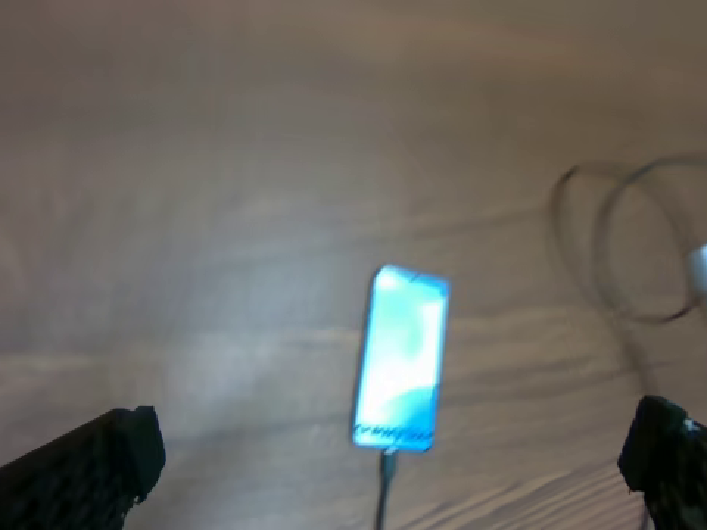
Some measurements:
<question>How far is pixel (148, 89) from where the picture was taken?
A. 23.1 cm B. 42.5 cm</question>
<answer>B. 42.5 cm</answer>
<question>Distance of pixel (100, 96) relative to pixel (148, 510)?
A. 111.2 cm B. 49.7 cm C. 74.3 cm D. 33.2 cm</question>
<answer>D. 33.2 cm</answer>
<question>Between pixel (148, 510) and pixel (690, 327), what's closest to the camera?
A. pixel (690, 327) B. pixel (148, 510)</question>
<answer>B. pixel (148, 510)</answer>
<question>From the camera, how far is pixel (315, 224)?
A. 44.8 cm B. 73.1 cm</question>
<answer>A. 44.8 cm</answer>
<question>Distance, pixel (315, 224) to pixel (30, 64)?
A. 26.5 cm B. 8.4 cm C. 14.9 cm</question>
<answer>A. 26.5 cm</answer>
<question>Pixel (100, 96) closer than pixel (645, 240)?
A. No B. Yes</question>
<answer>B. Yes</answer>
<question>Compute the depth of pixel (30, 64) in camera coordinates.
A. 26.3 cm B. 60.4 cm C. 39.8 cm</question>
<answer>C. 39.8 cm</answer>
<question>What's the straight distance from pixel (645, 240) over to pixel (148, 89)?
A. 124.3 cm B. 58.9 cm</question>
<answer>B. 58.9 cm</answer>
